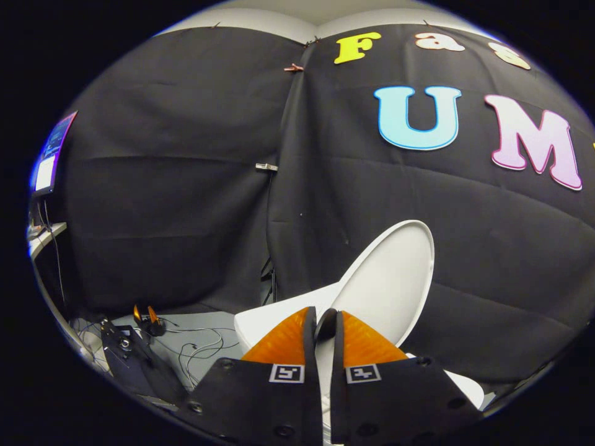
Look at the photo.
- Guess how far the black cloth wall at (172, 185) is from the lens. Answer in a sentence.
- The camera is 0.727m from the black cloth wall at (172, 185).
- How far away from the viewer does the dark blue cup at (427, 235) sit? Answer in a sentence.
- I can't tell, because I don't see any dark blue cup.
